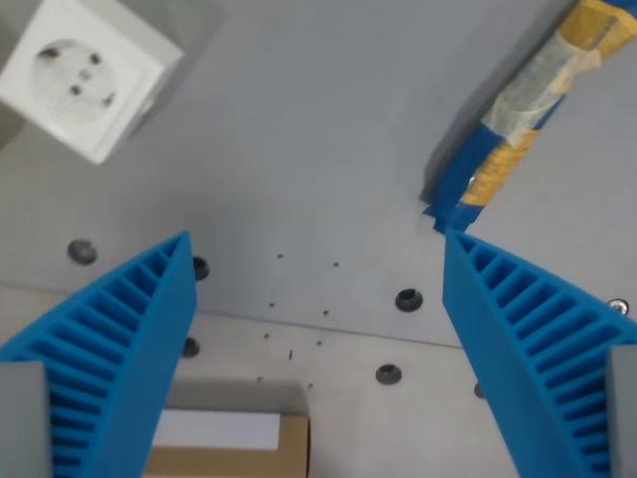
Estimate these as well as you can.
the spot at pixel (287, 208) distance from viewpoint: 385 mm
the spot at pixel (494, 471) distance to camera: 478 mm
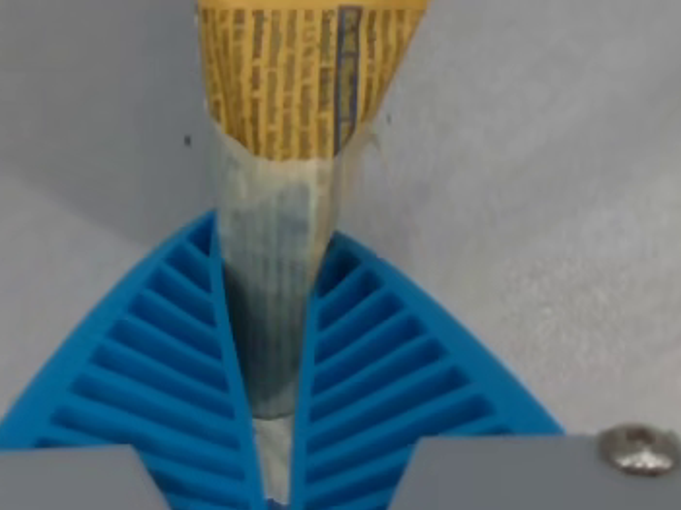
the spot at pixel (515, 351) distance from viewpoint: 228 mm
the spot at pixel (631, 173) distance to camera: 216 mm
